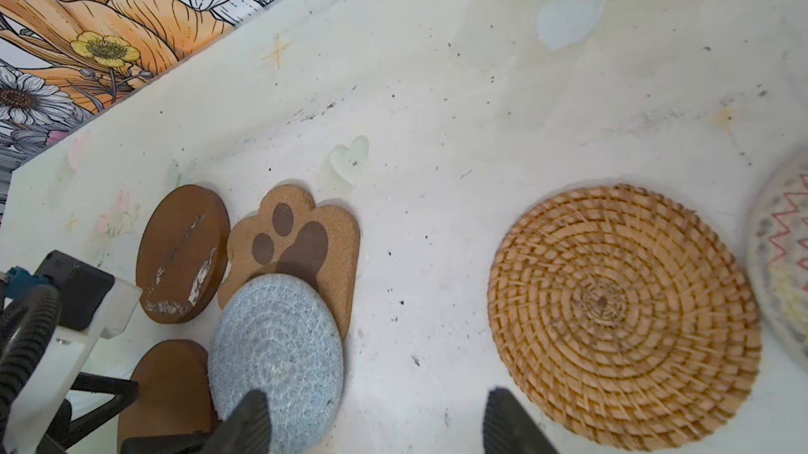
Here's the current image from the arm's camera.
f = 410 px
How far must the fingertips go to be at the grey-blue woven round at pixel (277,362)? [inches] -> About 7.5 inches
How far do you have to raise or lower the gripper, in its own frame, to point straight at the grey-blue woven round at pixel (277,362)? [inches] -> 5.1 inches down
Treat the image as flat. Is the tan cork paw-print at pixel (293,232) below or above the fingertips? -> Above
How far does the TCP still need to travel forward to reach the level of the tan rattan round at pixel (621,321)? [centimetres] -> About 7.5 centimetres
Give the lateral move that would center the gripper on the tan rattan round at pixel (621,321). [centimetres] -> 11.3 centimetres right
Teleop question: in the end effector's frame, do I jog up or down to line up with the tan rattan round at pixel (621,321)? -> Down
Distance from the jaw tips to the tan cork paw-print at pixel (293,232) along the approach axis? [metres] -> About 0.185 metres
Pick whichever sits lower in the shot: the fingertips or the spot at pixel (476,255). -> The fingertips
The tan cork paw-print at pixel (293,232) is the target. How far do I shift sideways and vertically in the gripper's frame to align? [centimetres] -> 5.6 centimetres left / 7.8 centimetres down
